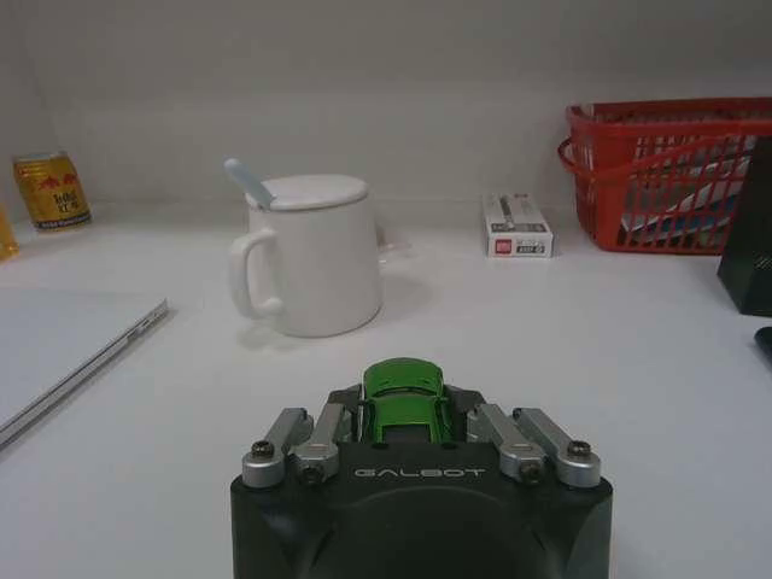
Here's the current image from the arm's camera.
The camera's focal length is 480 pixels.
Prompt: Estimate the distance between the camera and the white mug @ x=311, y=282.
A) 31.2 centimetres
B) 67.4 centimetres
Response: A

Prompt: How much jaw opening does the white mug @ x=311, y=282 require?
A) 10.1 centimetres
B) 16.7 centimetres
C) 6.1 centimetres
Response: A

